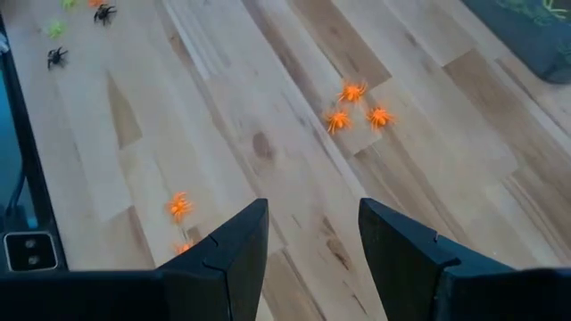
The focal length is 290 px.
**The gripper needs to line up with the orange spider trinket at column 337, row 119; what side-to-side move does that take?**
3.7 cm right.

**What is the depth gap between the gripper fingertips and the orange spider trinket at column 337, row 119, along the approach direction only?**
19.8 cm.

